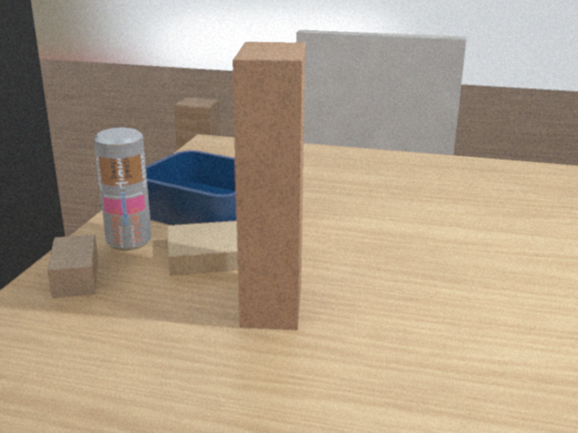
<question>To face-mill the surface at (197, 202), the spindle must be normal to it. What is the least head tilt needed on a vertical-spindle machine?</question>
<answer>90 deg</answer>
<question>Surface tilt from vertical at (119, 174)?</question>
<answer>0 deg</answer>
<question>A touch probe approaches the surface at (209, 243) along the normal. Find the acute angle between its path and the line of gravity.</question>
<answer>0 deg</answer>
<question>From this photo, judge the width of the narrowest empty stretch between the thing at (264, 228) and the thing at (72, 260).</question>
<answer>0.15m</answer>
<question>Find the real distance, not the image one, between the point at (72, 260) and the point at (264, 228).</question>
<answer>0.22m</answer>
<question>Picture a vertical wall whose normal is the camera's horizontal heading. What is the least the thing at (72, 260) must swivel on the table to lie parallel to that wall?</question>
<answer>77 deg</answer>
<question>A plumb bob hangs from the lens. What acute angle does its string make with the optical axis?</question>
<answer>66 deg</answer>
